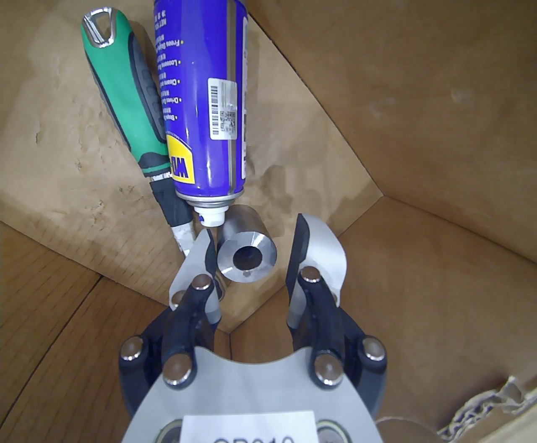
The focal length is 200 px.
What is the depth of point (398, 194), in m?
0.16
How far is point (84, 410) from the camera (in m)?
0.11
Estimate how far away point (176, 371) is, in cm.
5.6
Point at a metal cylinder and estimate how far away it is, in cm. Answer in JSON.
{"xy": [239, 245], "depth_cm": 12.4}
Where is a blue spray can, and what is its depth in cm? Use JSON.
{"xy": [200, 37], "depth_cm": 8.1}
